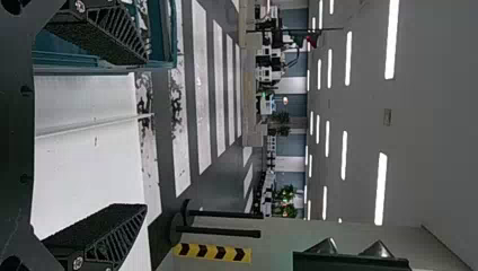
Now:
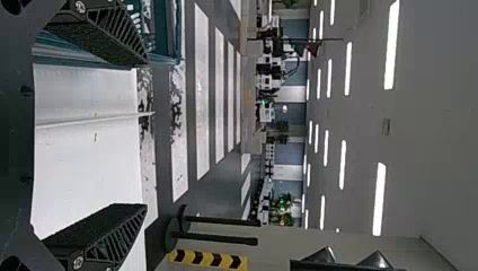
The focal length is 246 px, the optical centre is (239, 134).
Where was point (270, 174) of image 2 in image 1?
[271, 166]
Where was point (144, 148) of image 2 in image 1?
[146, 145]
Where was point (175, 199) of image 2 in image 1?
[178, 194]
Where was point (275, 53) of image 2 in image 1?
[275, 45]
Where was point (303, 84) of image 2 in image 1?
[304, 74]
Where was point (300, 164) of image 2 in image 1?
[301, 155]
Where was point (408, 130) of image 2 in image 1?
[409, 120]
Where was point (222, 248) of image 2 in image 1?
[226, 241]
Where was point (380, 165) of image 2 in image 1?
[382, 155]
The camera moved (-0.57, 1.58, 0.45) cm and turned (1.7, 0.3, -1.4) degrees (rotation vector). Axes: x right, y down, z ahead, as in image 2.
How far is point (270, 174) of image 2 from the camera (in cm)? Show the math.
Match in image 1: (271, 166)
Lens distortion: small
Corrected for the turn = (271, 166) rotated by (-1.7, -0.3, 1.4) degrees = (269, 174)
Disparity in x = 269 − 270 = -1 px, too small to triangulate
Depth by eye ≈ 1445.4 cm
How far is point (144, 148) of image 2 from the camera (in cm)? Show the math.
Match in image 1: (146, 145)
Lens distortion: small
Corrected for the turn = (146, 145) rotated by (-1.7, -0.3, 1.4) degrees = (144, 150)
Disparity in y = 150 − 148 = 2 px, too small to triangulate
Depth by eye ≈ 197.8 cm
